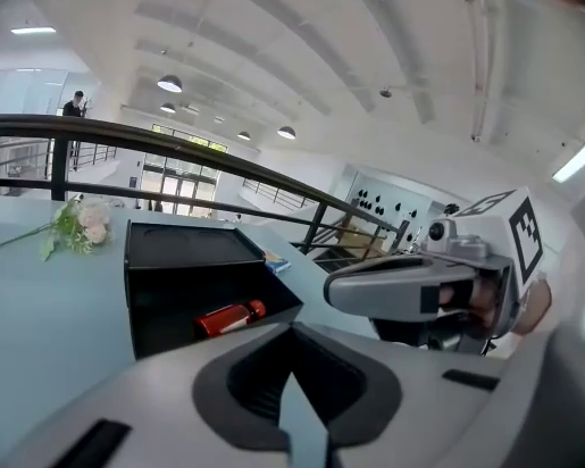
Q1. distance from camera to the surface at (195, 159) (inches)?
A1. 23.1 inches

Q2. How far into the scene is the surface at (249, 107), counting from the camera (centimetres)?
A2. 476.3 centimetres

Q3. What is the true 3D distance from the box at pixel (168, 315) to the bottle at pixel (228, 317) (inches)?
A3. 3.7 inches

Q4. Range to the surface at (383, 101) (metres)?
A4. 3.134 metres

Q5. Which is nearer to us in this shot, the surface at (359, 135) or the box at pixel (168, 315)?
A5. The box at pixel (168, 315)

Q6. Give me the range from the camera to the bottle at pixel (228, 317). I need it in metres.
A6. 0.199 metres

